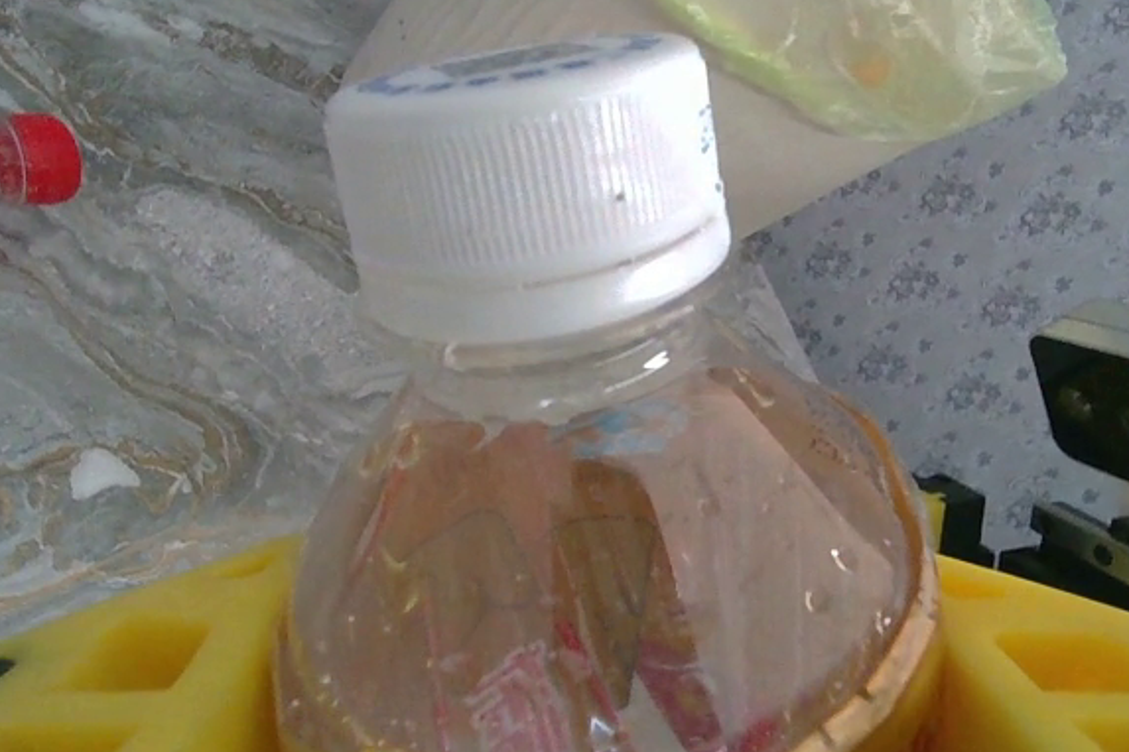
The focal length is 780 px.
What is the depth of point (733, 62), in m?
0.29
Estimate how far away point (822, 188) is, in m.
0.37
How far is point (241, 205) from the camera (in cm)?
36.6
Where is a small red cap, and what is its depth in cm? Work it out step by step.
Location: (32, 158)
Edge pixels: (35, 113), (35, 205)
Span in pixels = 205 - 113 = 92 px
Physical span: about 3.2 cm
Depth = focal length * physical span / span in pixels = 780 * 3.2 / 92 = 27.1 cm
